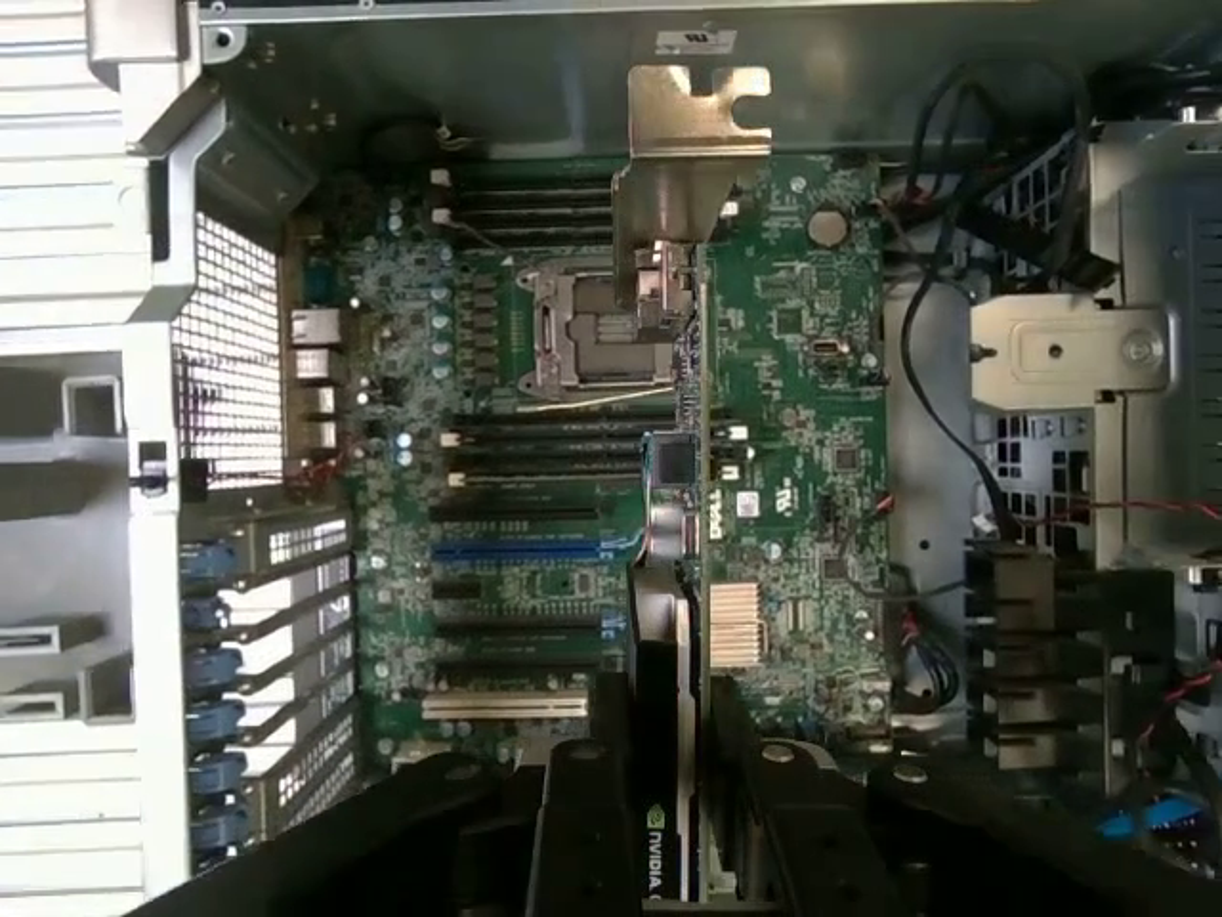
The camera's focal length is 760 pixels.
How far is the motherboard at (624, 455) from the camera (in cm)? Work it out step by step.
Actual size ≈ 28.8 cm
Edges: (343, 469), (884, 443)
Size in pixels = √((884 − 343)² + (469 − 443)²) = 542 px
Depth = focal length × actual size / size in pixels = 760 × 28.8 / 542 = 40.4 cm
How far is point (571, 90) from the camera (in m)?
0.328
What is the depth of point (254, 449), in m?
0.339
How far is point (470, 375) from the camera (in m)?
0.399
